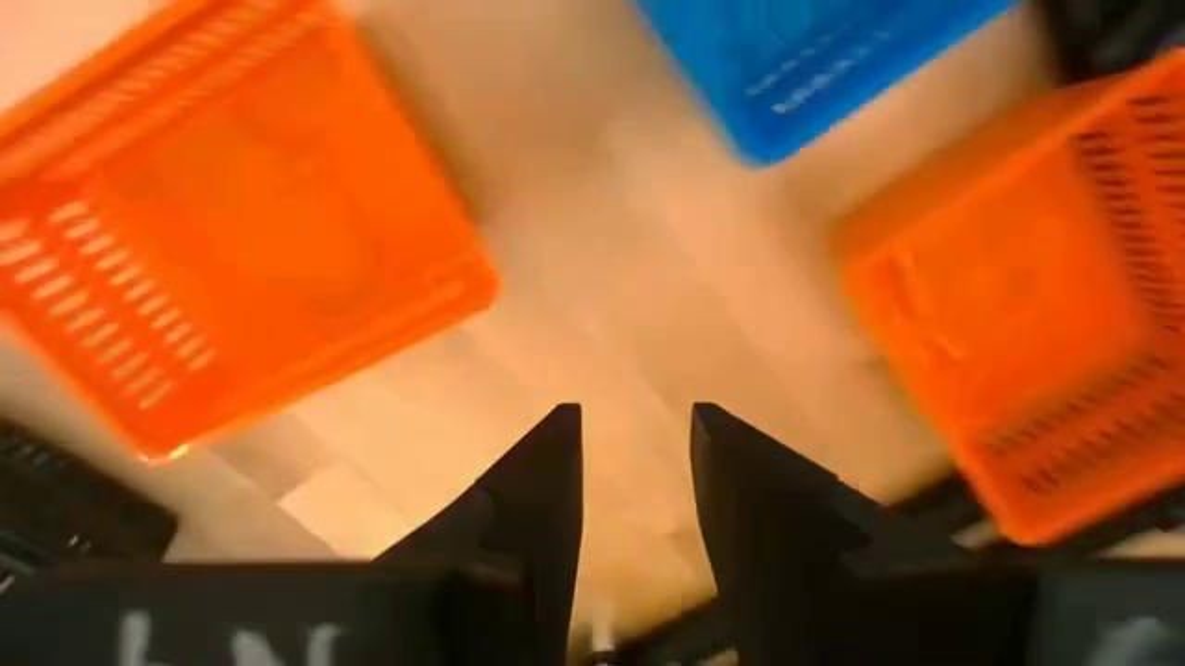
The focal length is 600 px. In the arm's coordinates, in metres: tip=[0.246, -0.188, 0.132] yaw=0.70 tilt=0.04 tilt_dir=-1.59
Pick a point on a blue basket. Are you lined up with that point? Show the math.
Blue basket: pixel (791, 61)
Spot straight below the gripper: (626, 244)
Offset right in the image ≈ 0.057 m
Offset up in the image ≈ 0.069 m
Image right, in the arm's axes = (cos(yaw), sin(yaw)) = (cos(0.70), sin(0.70)) = (0.765, 0.644)
Image up, in the arm's axes = (-sin(yaw), cos(yaw)) = (-0.644, 0.765)
Move = offset right * image right + offset up * image up = 0.057 * (0.765, 0.644) + 0.069 * (-0.644, 0.765) = (-0.001, 0.089) m
New position = tip + move = (0.246, -0.188) + (-0.001, 0.089) = (0.245, -0.099) m
Distance to move = sqrt((-0.001)^2 + 0.089^2) = 0.089 m
Lined up (within 0.02 m)? 0.089 >= 0.02, so no
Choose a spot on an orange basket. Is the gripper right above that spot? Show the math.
Orange basket: pixel (1013, 252)
Spot straight below the gripper: (626, 244)
Offset right in the image ≈ 0.157 m
Offset up in the image ≈ -0.001 m
Image right, in the arm's axes = (cos(yaw), sin(yaw)) = (cos(0.70), sin(0.70)) = (0.765, 0.644)
Image up, in the arm's axes = (-sin(yaw), cos(yaw)) = (-0.644, 0.765)
Move = offset right * image right + offset up * image up = 0.157 * (0.765, 0.644) + (-0.001) * (-0.644, 0.765) = (0.121, 0.100) m
New position = tip + move = (0.246, -0.188) + (0.121, 0.100) = (0.367, -0.088) m
Distance to move = sqrt(0.121^2 + 0.100^2) = 0.157 m
Lined up (within 0.02 m)? 0.157 >= 0.02, so no
